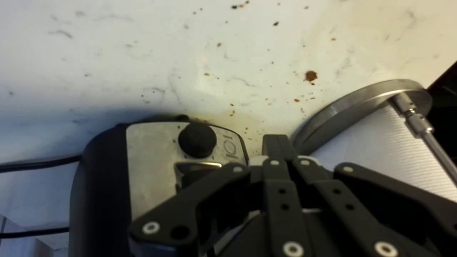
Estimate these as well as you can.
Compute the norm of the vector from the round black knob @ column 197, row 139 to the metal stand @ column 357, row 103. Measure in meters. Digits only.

0.17

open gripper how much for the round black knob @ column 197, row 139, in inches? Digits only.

1

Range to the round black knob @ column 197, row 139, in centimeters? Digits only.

20

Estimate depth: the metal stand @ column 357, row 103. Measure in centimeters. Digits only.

27

